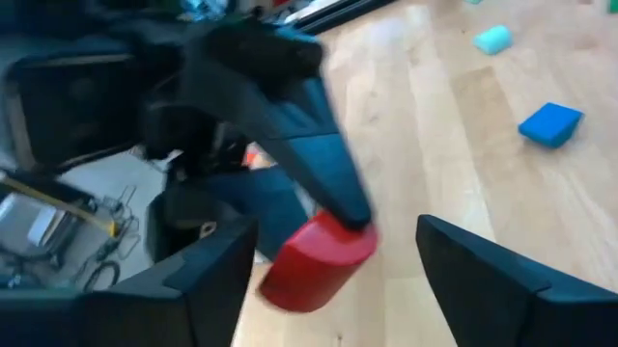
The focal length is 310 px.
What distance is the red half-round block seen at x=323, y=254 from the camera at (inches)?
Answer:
3.3 inches, roughly.
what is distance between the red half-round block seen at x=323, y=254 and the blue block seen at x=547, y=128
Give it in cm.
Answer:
Approximately 28.0 centimeters.
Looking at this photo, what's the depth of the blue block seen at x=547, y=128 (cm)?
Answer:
About 26.8 centimeters.
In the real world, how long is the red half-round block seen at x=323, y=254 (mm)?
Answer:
Somewhere around 32 millimeters.
